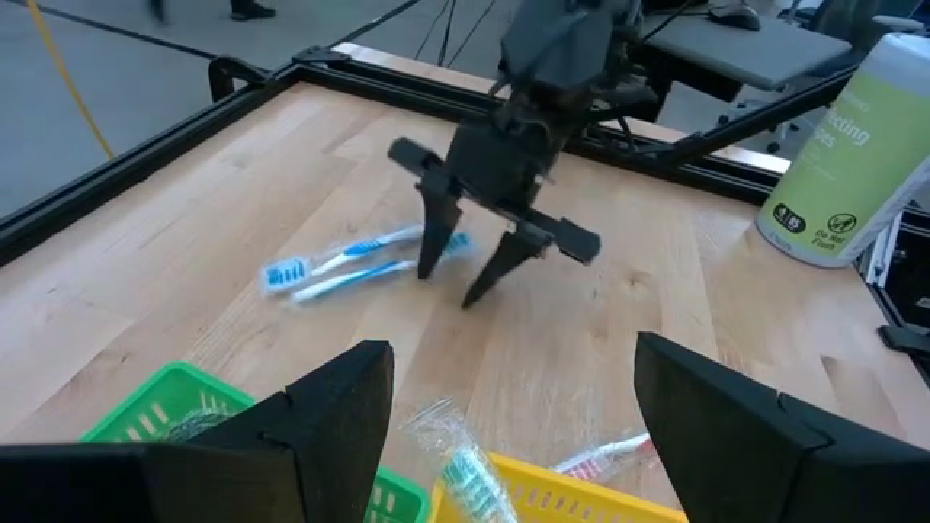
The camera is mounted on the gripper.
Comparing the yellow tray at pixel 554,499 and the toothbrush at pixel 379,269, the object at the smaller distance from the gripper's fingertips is the yellow tray.
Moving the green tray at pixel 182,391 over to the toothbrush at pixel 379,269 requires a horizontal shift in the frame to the right.
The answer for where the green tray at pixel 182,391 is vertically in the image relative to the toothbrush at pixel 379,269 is down.
